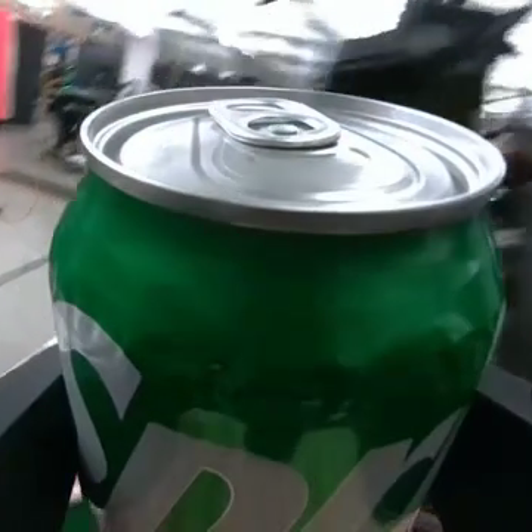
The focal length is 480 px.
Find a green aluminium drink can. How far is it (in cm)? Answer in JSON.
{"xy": [275, 266], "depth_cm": 5.4}
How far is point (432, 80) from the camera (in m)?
0.213
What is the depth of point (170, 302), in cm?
5.6
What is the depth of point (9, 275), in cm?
294.6
